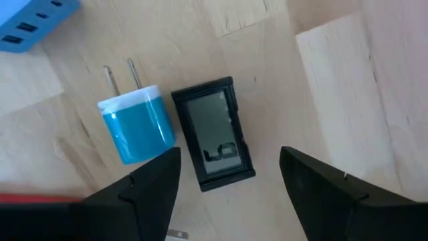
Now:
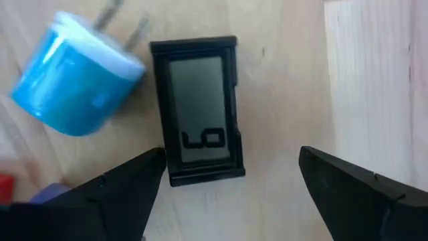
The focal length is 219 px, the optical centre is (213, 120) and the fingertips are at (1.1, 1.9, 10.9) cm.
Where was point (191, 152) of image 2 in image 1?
[212, 164]
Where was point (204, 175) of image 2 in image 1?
[225, 179]
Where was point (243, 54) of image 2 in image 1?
[240, 84]
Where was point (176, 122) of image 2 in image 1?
[198, 144]
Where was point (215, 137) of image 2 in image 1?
[228, 150]
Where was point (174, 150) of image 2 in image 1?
[200, 165]
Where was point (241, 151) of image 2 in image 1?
[250, 157]
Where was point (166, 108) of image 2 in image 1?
[189, 135]
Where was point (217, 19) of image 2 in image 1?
[216, 61]
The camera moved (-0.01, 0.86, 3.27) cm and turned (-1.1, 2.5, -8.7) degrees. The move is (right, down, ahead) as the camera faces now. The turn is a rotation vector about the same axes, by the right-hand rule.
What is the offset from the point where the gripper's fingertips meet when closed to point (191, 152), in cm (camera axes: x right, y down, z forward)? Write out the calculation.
Same point in image 1: (212, 164)
Lens distortion: small
With the camera's turn undone = (212, 164) rotated by (1.1, -2.5, 8.7) degrees = (196, 158)
Parallax in y = 158 − 152 = 6 px, too small to triangulate
Depth by eye ≈ 9.7 cm
Right of the camera = (x − centre x) × depth ÷ focal length = (191 − 213) × 9.7 ÷ 219 = -1.0 cm
Down from the camera = (y − centre y) × depth ÷ focal length = (152 − 120) × 9.7 ÷ 219 = 1.4 cm
Offset = (right, down, depth) − fingertips = (-1.0, 1.4, 9.7) − (1.1, 1.9, 10.9) = (-2.1, -0.5, -1.2) cm
If I closed now, would that point be between the fingertips? maybe
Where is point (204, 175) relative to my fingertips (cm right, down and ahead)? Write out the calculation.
Same point in image 1: (225, 179)
Lens distortion: small
With the camera's turn undone = (225, 179) rotated by (1.1, -2.5, 8.7) degrees = (207, 175)
Parallax in x = 207 − 204 = 3 px, too small to triangulate
Depth by eye ≈ 9.8 cm
Right of the camera = (x − centre x) × depth ÷ focal length = (204 − 213) × 9.8 ÷ 219 = -0.4 cm
Down from the camera = (y − centre y) × depth ÷ focal length = (175 − 120) × 9.8 ÷ 219 = 2.5 cm
Offset = (right, down, depth) − fingertips = (-0.4, 2.5, 9.8) − (1.1, 1.9, 10.9) = (-1.5, 0.6, -1.1) cm
If I closed now, would that point be between the fingertips? yes
